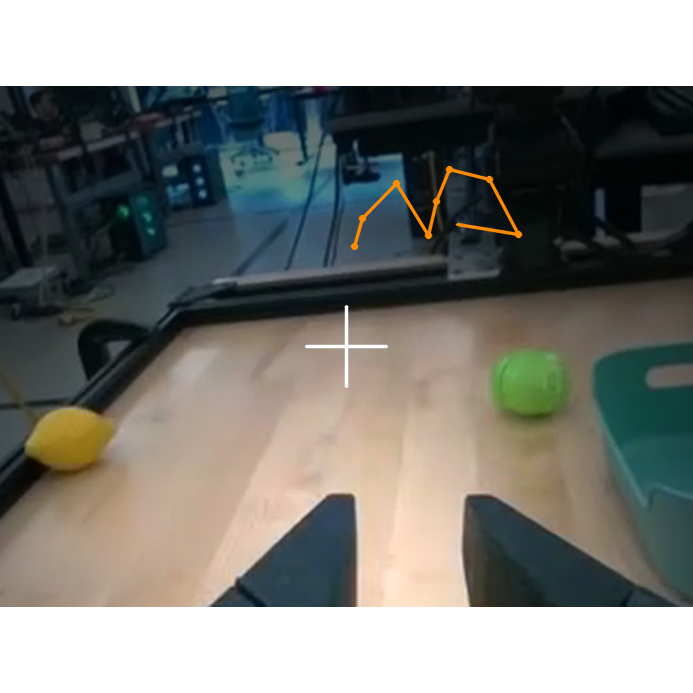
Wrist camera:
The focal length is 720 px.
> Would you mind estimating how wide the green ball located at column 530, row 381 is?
4.8 centimeters
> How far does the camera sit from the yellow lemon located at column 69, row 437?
47.2 centimeters
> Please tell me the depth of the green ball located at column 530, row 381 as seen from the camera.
44.4 centimeters
